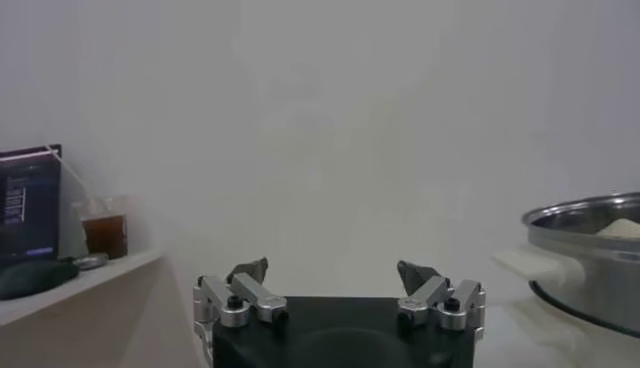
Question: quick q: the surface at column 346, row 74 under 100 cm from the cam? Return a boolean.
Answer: True

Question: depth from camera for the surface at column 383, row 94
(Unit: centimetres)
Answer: 64.8 cm

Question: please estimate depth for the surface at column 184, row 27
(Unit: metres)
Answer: 0.685 m

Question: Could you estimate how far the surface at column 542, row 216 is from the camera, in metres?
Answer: 0.403 m

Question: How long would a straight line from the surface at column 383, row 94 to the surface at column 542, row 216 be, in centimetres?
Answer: 36.1 cm

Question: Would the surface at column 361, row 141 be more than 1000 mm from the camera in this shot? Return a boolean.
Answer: False

